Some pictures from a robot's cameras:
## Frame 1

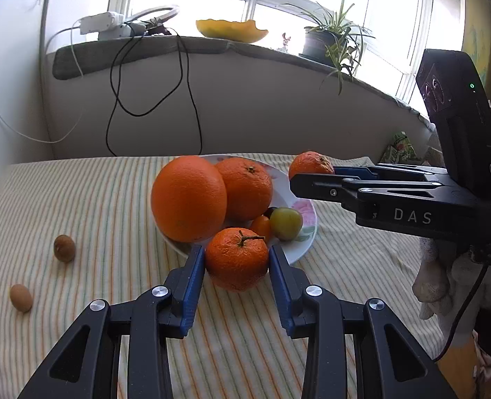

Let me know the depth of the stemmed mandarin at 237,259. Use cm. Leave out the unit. 10.5
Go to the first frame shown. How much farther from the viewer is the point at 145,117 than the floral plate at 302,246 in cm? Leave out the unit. 24.2
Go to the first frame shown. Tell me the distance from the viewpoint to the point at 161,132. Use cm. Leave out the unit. 47.8
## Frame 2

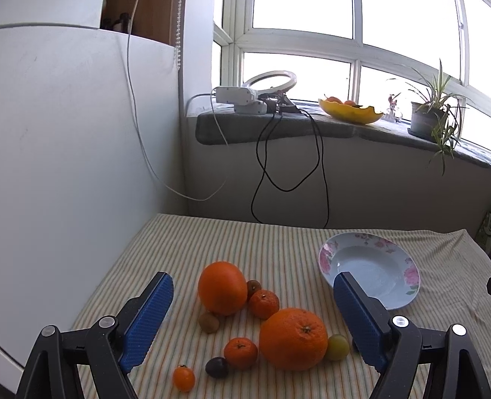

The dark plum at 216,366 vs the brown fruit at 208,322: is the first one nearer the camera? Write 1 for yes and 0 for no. 1
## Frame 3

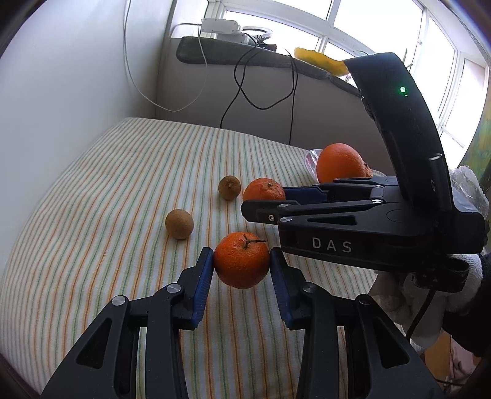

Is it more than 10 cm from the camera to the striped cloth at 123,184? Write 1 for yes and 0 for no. 1
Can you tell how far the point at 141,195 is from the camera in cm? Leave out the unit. 18.1
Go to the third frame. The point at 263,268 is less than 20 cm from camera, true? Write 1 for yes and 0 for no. 1
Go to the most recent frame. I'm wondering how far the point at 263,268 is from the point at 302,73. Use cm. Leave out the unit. 52.9
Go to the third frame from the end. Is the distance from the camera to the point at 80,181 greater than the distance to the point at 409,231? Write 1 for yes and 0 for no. 1
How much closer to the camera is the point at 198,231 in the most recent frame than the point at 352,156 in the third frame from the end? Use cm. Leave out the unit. 56.5
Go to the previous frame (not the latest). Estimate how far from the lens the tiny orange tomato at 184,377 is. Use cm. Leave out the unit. 17.5
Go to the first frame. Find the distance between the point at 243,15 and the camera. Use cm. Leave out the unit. 88.0
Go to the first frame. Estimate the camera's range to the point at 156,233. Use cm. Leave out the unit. 20.8
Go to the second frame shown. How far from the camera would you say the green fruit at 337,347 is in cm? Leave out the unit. 19.8
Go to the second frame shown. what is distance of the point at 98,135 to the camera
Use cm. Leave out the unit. 29.3
